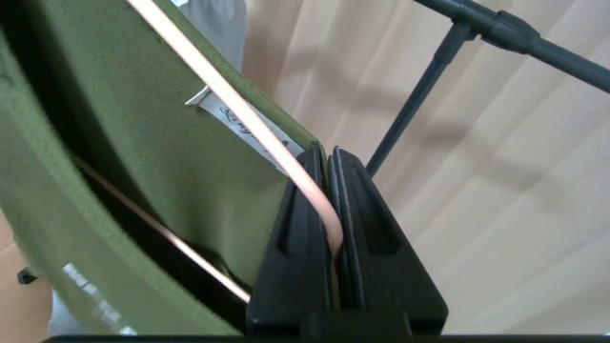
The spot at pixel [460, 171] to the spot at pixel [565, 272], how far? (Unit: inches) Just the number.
14.5
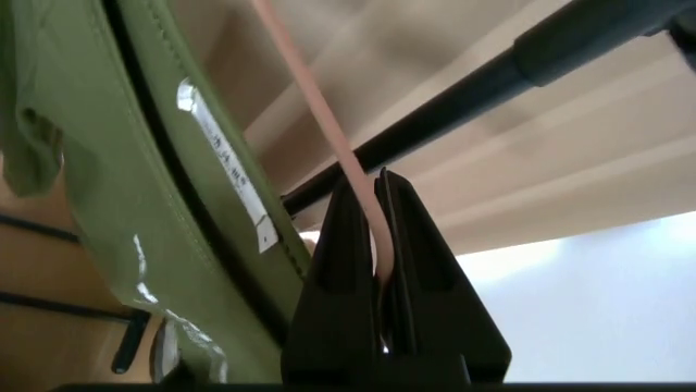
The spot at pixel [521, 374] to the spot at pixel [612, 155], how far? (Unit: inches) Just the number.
21.9
